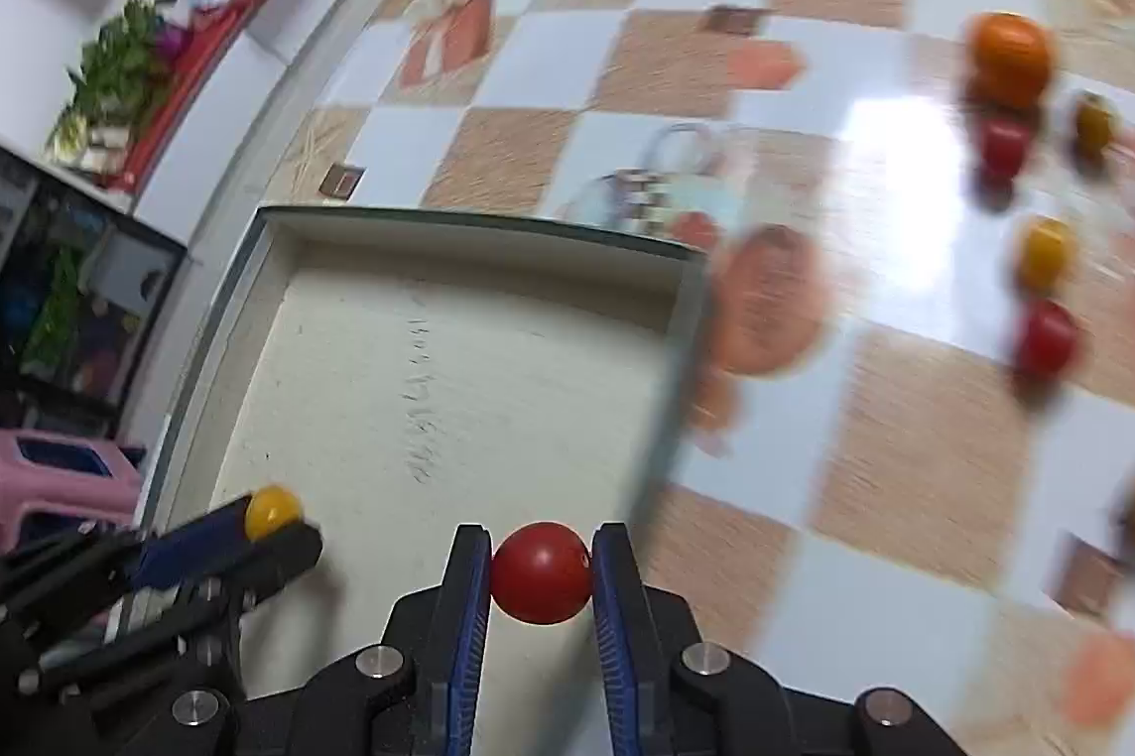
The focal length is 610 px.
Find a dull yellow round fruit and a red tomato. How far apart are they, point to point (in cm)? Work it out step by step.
Dull yellow round fruit: pixel (1046, 258), depth ~ 12.7 cm
Red tomato: pixel (539, 567), depth ~ 11.2 cm
Difference across the image ~ 16.2 cm
Depth difference = 12.7 - 11.2 = 1.5 cm
Total distance = sqrt(difference across the image**2 + depth difference**2) = sqrt(16.2**2 + 1.5**2) = 16.3 cm
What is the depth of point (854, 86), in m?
0.183
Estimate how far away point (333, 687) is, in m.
0.071
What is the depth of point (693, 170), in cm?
20.3
